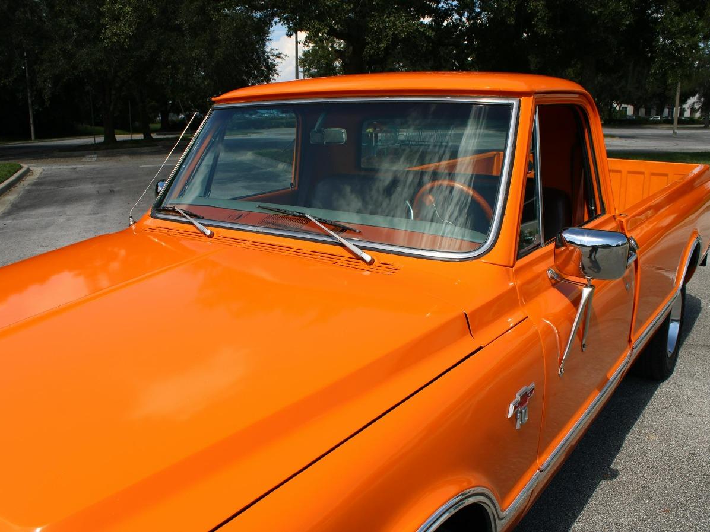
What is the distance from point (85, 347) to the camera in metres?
1.59

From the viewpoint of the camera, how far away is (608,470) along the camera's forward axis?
10.3ft

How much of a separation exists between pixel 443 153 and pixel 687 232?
2.32 metres

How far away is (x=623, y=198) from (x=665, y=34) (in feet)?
40.2

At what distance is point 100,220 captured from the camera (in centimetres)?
979

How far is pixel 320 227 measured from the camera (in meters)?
2.33

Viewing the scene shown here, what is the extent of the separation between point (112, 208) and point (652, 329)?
9.85 m

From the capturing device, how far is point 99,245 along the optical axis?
2.65 meters

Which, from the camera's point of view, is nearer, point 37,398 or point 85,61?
point 37,398

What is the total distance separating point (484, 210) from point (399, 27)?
15357 millimetres

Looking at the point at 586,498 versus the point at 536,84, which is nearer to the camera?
the point at 536,84

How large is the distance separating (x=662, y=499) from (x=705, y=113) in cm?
6926

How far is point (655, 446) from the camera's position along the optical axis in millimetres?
3338

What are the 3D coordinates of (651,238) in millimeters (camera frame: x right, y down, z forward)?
(1518, -140, 3185)

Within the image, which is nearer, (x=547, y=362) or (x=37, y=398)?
(x=37, y=398)

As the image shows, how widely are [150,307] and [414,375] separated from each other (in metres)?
0.80

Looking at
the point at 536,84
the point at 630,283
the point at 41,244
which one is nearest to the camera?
the point at 536,84

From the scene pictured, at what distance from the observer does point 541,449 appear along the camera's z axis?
2.12 metres

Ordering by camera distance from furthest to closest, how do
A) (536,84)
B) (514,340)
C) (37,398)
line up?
(536,84), (514,340), (37,398)

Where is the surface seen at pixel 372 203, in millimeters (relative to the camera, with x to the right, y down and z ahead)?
(67, -243, 2384)

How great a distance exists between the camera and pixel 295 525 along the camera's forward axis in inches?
46.7

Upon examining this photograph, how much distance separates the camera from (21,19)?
72.6 feet

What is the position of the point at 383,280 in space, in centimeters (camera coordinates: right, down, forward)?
(9, 5, 202)
